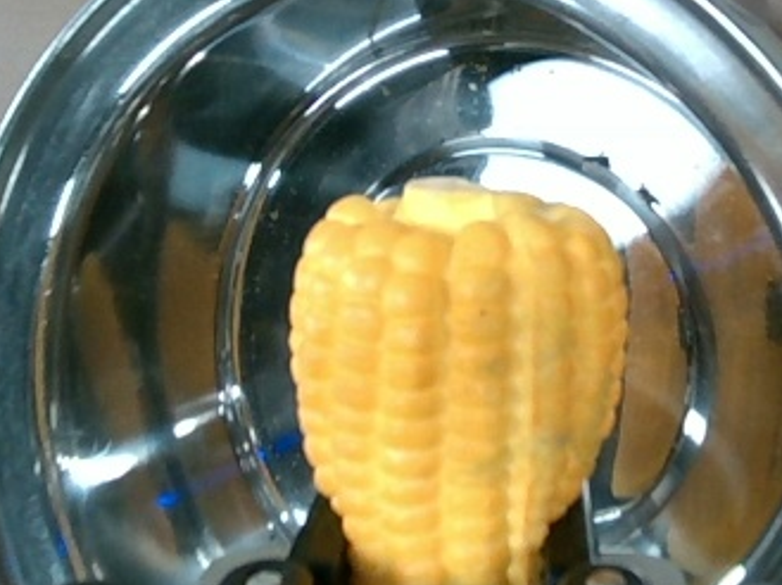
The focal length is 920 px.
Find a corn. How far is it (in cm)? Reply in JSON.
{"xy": [457, 307], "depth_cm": 12.6}
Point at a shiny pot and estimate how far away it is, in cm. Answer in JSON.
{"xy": [488, 22], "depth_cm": 24.4}
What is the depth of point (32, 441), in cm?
24.3
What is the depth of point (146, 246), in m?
0.257
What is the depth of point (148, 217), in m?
0.254
